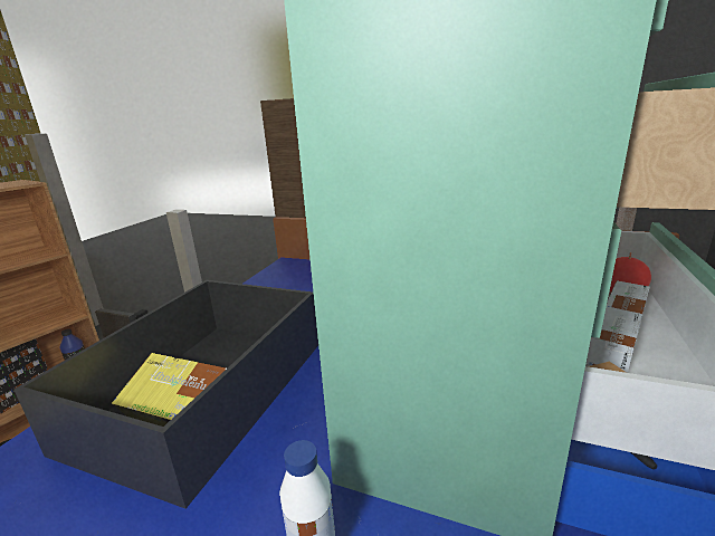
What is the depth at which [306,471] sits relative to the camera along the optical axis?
35.4 cm

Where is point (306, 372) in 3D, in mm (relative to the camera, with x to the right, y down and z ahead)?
(-94, 193, 724)

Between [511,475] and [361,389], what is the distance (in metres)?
0.17

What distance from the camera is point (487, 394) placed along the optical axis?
373 millimetres

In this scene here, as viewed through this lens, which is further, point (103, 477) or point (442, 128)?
point (103, 477)

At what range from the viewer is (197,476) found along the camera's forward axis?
1.620ft

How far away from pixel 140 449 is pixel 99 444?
0.07 m

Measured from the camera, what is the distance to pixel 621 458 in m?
0.49

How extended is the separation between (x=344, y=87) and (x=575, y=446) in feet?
1.72

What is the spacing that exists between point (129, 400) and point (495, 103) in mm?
643

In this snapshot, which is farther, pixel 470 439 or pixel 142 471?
pixel 142 471

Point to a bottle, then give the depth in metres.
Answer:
(305, 493), 0.357 metres

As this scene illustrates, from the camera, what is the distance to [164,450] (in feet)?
1.47

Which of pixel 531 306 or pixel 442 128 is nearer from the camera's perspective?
pixel 442 128

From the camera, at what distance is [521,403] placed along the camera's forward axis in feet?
1.19

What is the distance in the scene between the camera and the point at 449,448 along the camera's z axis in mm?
413

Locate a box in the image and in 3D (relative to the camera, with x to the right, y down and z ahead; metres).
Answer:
[619,326], at (0.331, 0.074, 0.495)

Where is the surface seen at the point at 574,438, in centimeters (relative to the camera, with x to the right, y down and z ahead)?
(21.3, 16.7, 38.4)

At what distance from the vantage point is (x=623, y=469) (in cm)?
48.0
